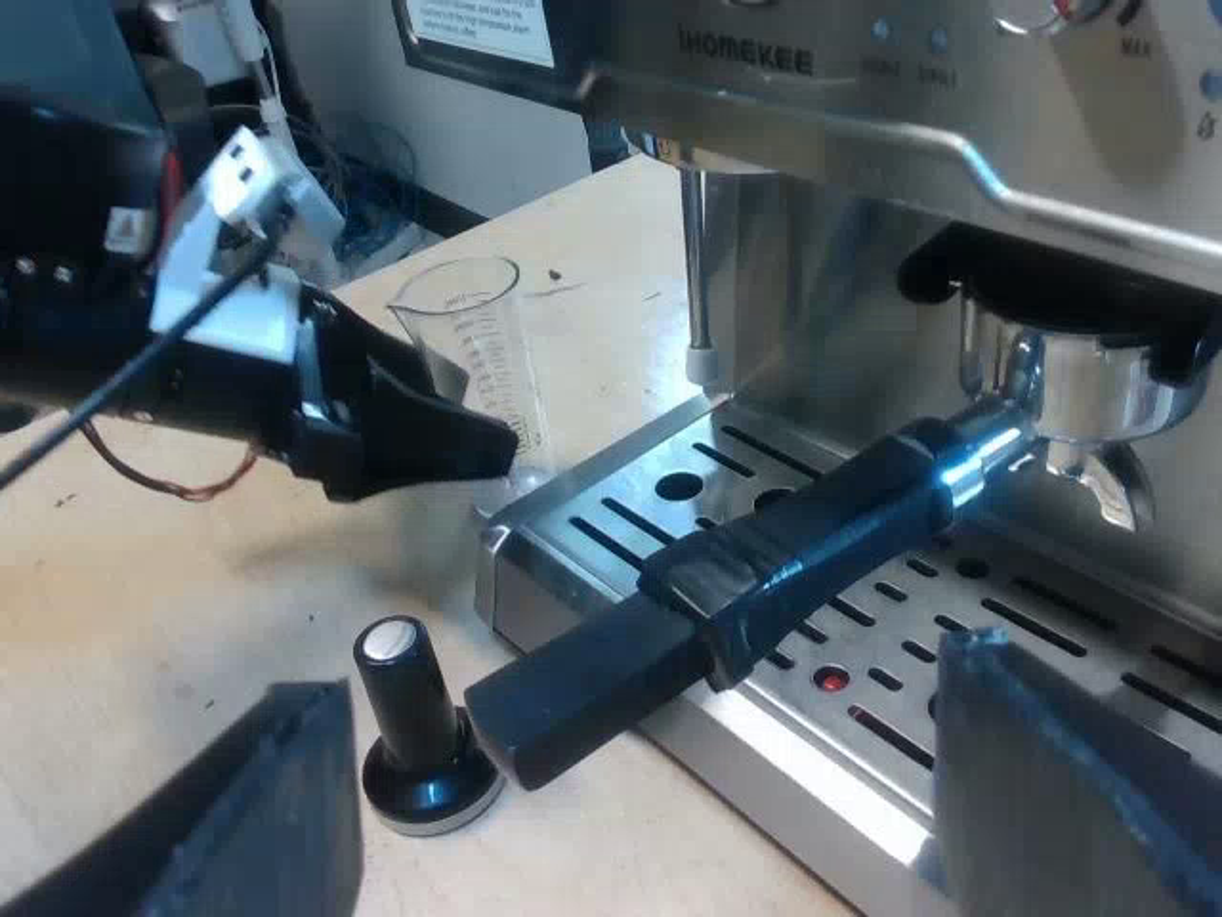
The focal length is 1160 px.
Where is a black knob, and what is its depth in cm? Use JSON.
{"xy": [426, 774], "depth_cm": 40.3}
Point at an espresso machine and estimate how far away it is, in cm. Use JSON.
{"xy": [951, 205], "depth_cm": 21.8}
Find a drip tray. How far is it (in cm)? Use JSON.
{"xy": [821, 749], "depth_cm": 34.2}
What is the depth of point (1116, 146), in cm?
18.6
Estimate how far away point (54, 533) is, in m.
0.586
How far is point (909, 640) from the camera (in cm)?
37.0
